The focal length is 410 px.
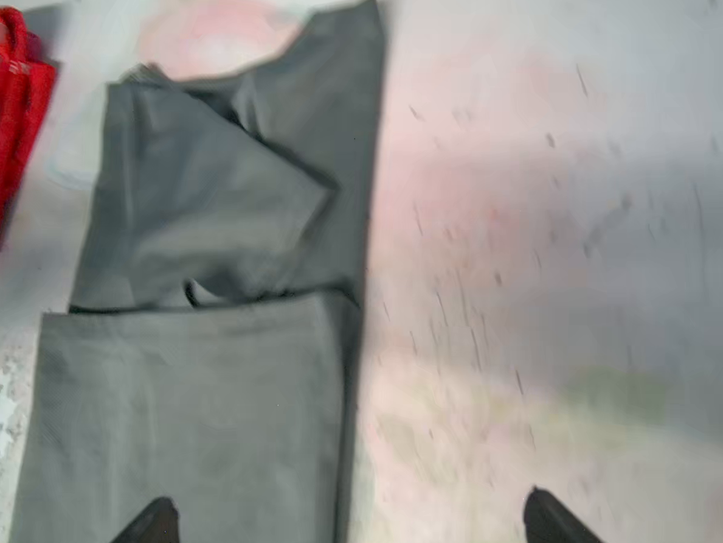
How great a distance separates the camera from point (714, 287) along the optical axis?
168 mm

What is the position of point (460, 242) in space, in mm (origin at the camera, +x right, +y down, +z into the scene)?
(49, -13, 208)

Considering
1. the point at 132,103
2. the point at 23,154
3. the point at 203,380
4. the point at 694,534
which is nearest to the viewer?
the point at 694,534

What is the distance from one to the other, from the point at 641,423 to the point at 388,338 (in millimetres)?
108

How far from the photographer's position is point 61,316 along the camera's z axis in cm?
30.4

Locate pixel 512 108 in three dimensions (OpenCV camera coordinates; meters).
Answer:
(0.076, -0.077, 0.213)

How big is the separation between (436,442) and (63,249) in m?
0.319

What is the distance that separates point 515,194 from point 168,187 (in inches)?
9.15

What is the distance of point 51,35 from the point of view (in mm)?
401

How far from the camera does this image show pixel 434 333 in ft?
0.663

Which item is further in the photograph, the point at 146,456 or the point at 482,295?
the point at 146,456

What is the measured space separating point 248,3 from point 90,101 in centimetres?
16.8

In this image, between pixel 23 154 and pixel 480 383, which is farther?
pixel 23 154

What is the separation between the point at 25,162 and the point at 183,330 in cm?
25.9

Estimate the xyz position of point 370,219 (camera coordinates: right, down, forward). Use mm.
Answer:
(4, -26, 228)

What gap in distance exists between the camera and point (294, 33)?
279 mm

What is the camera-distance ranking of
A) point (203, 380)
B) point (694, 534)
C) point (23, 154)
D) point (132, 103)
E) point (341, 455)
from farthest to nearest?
point (23, 154), point (132, 103), point (203, 380), point (341, 455), point (694, 534)

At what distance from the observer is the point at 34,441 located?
287 mm

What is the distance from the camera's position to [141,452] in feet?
0.810

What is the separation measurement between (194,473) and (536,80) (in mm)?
272

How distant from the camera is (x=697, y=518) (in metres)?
0.154

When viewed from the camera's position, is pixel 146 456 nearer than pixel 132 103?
Yes

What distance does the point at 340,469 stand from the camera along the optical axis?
0.204 meters
